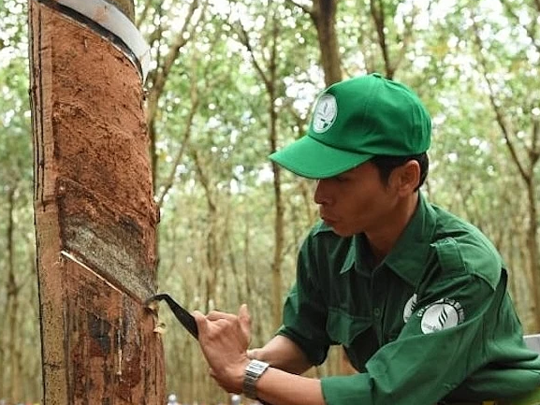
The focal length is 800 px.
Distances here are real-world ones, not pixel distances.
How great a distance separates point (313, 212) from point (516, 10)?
5192mm

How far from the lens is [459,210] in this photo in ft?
69.5

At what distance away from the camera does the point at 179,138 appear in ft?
49.5

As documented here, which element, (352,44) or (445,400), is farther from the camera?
(352,44)

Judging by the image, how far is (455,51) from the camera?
43.5 feet

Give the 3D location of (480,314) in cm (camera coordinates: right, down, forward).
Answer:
(44, 23, 168)

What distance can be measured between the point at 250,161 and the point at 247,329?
618 inches

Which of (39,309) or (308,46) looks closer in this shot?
(39,309)

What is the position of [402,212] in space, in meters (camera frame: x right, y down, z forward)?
(0.31, 0.02, 1.88)

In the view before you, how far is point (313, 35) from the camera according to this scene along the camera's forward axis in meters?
11.1

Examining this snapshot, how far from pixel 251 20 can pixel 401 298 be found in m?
10.6

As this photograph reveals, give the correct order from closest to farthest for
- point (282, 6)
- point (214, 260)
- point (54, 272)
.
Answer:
point (54, 272), point (282, 6), point (214, 260)

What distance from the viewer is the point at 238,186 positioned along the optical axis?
19570mm

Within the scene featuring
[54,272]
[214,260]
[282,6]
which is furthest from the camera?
[214,260]

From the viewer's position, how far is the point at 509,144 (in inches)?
439

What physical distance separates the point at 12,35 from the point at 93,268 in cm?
885

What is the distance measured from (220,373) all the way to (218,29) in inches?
413

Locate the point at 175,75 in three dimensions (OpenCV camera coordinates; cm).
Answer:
(-146, -197, 1234)

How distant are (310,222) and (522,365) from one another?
42.4ft

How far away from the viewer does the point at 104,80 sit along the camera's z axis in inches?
61.2

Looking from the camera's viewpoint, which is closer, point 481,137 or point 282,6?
point 282,6

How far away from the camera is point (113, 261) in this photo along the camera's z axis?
1475mm

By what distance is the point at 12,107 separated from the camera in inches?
565
